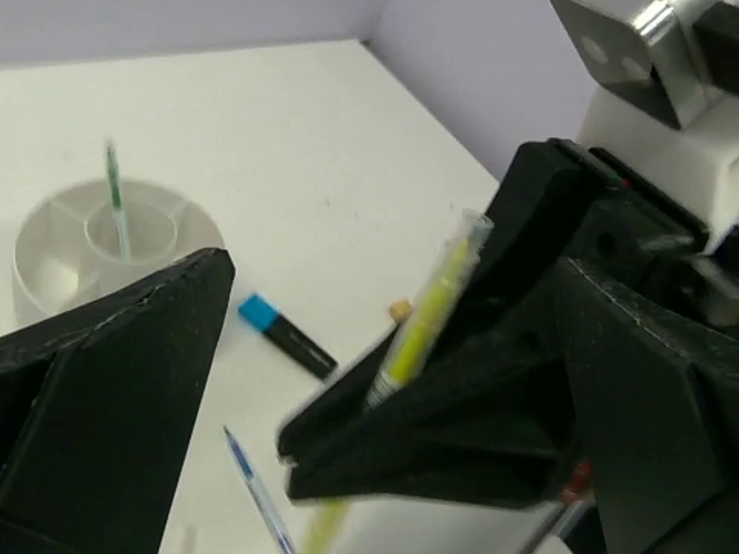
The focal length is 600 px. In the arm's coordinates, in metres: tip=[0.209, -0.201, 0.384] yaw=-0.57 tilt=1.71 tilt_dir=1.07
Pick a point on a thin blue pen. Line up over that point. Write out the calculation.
Thin blue pen: pixel (268, 511)
Spot straight below the gripper: below the image
Offset right in the image ≈ 0.065 m
Offset up in the image ≈ 0.077 m
Image right, in the arm's axes = (cos(yaw), sin(yaw)) = (cos(-0.57), sin(-0.57)) = (0.842, -0.540)
Image up, in the arm's axes = (-sin(yaw), cos(yaw)) = (0.540, 0.842)
Move = offset right · image right + offset up · image up = 0.065 · (0.842, -0.540) + 0.077 · (0.540, 0.842) = (0.096, 0.030) m
Goal = tip + move = (0.209, -0.201) + (0.096, 0.030) = (0.305, -0.171) m
Length of the move = √(0.096² + 0.030²) = 0.101 m
Lined up before the move (within 0.02 m)? 0.101 ≥ 0.02, so no
